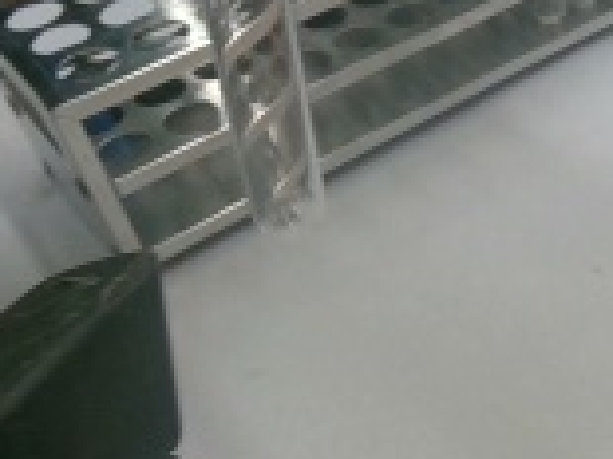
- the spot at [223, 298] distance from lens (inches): 11.7
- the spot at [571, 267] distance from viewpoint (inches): 10.6
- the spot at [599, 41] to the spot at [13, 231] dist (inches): 10.0
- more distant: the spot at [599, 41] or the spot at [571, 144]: spot at [599, 41]
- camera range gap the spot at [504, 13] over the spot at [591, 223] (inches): 2.6
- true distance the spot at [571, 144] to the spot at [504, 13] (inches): 2.6
